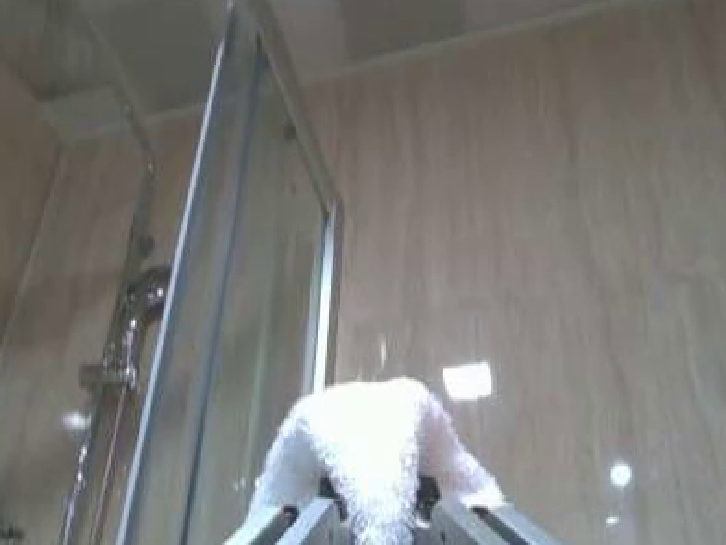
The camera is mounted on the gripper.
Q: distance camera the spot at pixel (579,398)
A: Around 1041 millimetres.
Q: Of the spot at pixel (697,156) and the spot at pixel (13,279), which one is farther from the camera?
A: The farther one is the spot at pixel (13,279).
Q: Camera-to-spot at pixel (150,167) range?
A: 1575 millimetres or so.
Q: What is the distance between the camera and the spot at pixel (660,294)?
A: Looks like 1084 millimetres.
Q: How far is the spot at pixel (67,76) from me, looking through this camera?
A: 1290 millimetres, roughly.
